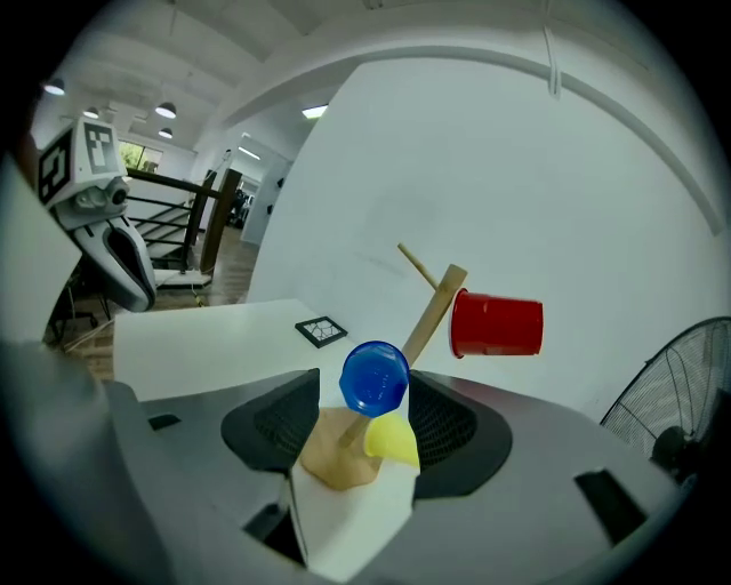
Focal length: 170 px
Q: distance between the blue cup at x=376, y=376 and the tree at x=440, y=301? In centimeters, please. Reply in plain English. My estimate is 11.6 centimetres.
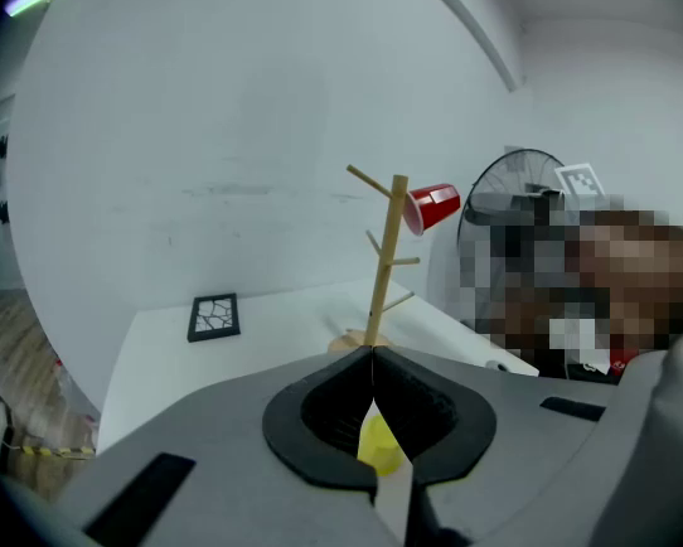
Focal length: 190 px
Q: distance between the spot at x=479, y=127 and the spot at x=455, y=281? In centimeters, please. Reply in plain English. My estimate is 97.0 centimetres.
